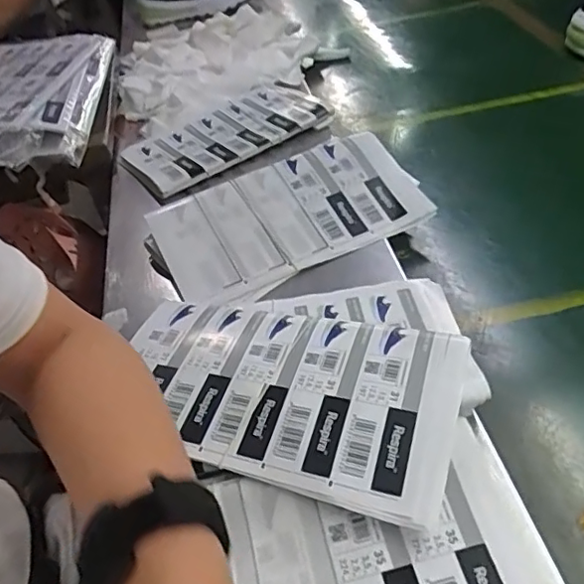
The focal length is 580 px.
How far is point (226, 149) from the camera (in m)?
0.691
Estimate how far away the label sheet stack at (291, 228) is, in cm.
55.3
